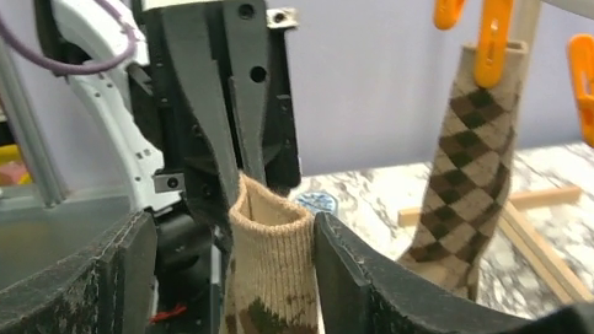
How far the fingers are from the tan argyle sock at pixel 273,329?
[a] 3.4 centimeters [b] 6.2 centimeters

[a] 3.4 centimeters

